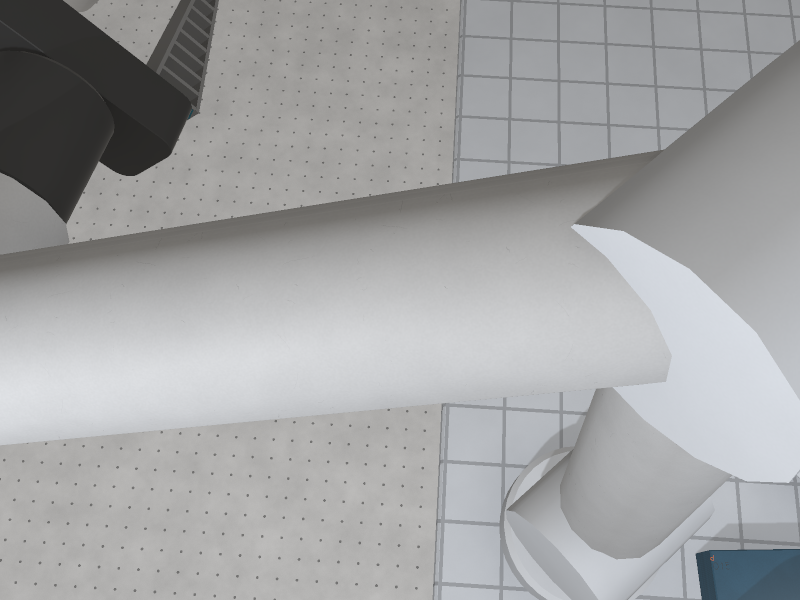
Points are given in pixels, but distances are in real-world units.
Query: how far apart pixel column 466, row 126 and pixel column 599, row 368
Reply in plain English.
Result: About 53 cm apart.
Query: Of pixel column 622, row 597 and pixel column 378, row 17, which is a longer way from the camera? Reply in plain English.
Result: Looks like pixel column 378, row 17.
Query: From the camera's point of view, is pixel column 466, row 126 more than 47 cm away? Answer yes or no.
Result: Yes
